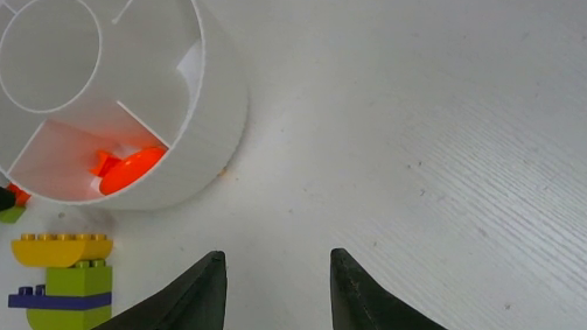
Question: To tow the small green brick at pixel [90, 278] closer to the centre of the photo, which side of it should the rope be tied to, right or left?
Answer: Right

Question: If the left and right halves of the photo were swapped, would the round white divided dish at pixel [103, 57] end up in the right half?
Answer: Yes

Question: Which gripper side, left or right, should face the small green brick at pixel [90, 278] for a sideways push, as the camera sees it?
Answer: Left

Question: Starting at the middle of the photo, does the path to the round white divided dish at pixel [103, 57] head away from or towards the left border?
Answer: Towards

